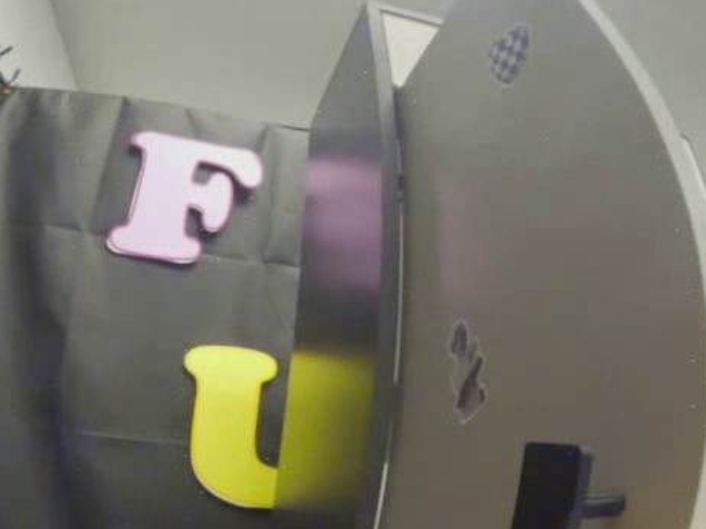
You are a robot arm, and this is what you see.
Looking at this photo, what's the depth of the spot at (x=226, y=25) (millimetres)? 2061 mm
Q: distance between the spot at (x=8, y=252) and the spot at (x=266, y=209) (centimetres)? 54.4 cm
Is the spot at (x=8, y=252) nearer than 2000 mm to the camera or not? yes
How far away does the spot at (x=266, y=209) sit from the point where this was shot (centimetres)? 105.7 cm
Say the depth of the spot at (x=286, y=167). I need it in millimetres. 1134 mm
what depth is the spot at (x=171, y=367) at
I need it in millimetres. 814 mm
